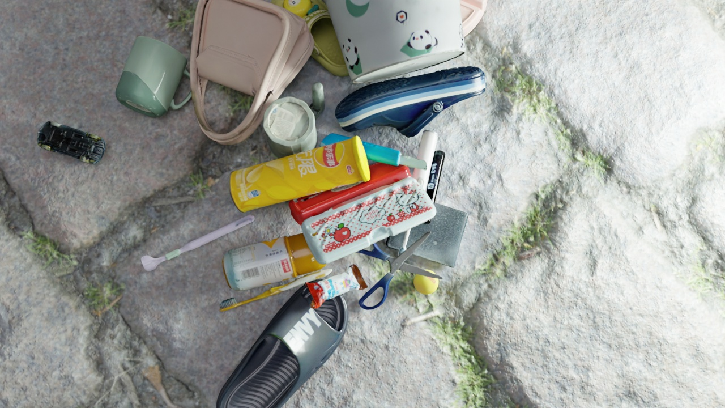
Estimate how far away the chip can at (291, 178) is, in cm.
81.4
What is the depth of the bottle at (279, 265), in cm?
82.3
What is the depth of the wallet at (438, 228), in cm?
87.1
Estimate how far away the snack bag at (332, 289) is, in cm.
81.5
